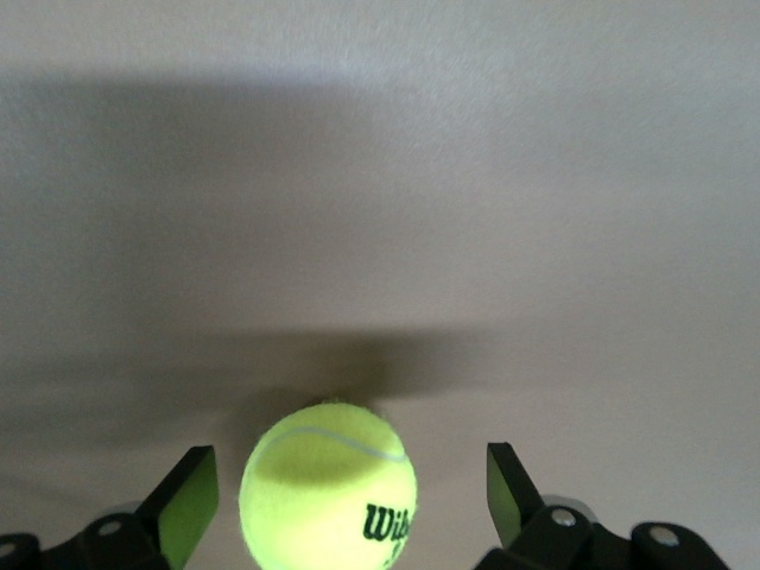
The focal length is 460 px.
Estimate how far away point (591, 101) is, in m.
0.174
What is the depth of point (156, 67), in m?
0.147
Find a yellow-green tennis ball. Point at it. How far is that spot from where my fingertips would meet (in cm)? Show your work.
Where the fingertips would meet: at (352, 454), depth: about 16.4 cm
Yellow-green tennis ball: at (328, 489), depth: about 15.3 cm
Forward = object depth - fingertip depth = 15.3 - 16.4 = -1.1 cm
Right of the fingertips: about -0.7 cm
Down from the fingertips: about 0.8 cm
Total distance = sqrt(forward^2 + right^2 + down^2) = sqrt((-1.1)^2 + (-0.7)^2 + 0.8^2) = 1.5 cm
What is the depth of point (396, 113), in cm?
16.4
